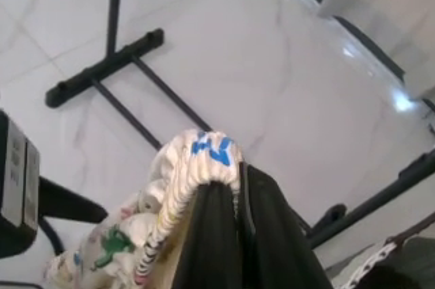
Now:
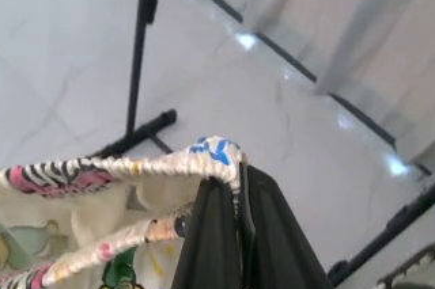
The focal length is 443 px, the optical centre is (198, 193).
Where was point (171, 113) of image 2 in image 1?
[158, 33]
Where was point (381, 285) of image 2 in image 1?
[391, 245]
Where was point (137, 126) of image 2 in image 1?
[119, 47]
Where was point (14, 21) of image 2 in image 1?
out of view
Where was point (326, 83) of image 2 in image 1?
[333, 5]
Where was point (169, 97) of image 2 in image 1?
[155, 13]
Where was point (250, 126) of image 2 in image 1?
[246, 52]
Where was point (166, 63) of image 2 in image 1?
out of view
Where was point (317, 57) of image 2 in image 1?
out of view
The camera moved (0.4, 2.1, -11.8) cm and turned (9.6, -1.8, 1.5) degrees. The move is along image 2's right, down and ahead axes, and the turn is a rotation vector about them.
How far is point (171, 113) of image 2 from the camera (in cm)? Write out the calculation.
Same point in image 1: (158, 33)
Lens distortion: small
Corrected for the turn = (158, 33) rotated by (-9.6, 1.8, -1.5) degrees = (170, 114)
Disparity in x = 170 - 171 = -1 px, too small to triangulate
Estimated depth ≈ 145.8 cm
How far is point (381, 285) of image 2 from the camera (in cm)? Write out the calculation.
Same point in image 1: (391, 245)
Lens distortion: small
Corrected for the turn = (391, 245) rotated by (-9.6, 1.8, -1.5) degrees = (417, 318)
Disparity in x = 417 - 381 = 36 px
Pixels from centre = 417 - 198 = 219 px
Depth = (focal length × move right - pixels from centre × move ahead) / disparity = (443 × 0.4 - 219 × (-11.8)) / 36 = (177.2 - (-2584.2)) / 36 = 2761.4 / 36 = 76.7 cm
